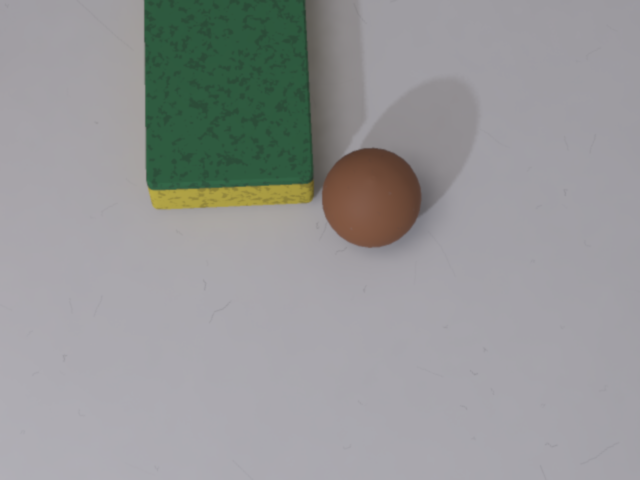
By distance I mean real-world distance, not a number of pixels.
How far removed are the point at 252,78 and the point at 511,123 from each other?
111 millimetres

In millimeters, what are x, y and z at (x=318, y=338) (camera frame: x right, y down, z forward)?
(-1, 39, 701)

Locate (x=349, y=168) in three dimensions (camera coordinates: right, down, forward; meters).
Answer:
(0.012, -0.028, 0.687)

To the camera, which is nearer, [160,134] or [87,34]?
[160,134]

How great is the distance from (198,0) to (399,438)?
7.77 inches

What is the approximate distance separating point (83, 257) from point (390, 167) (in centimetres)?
13.1

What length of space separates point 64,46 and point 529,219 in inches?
8.25

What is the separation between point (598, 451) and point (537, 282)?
7.3 cm

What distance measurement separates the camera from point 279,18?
0.722m

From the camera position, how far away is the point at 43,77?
2.437 ft

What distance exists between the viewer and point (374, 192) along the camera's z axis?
68.1 cm

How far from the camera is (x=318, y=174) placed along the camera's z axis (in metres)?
0.727

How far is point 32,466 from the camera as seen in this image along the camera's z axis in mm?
683

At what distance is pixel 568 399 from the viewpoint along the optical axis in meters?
0.692

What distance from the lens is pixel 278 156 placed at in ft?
2.295

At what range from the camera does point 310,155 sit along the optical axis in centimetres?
70.0

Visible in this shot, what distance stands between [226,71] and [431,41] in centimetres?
9.4

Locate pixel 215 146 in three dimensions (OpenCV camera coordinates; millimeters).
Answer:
(-42, -37, 701)

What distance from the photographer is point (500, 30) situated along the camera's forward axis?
750mm

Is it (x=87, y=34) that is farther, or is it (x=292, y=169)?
(x=87, y=34)
